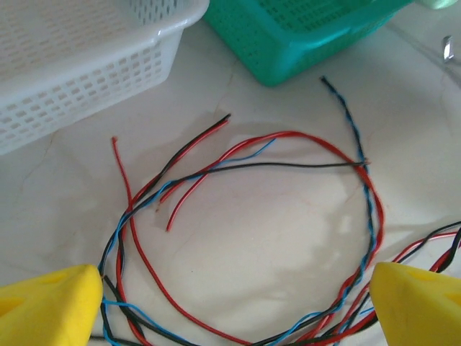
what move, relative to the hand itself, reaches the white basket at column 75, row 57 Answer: Left 10.2 cm; up 6.1 cm; forward 12.4 cm.
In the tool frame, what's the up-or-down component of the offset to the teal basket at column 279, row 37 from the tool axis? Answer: Up 7.1 cm.
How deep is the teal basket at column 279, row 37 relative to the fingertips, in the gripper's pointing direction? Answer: 15.8 cm.
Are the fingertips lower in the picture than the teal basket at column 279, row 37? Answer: Yes.
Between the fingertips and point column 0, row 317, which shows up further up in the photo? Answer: The fingertips.
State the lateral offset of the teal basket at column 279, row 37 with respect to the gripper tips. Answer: Right 3.2 cm.
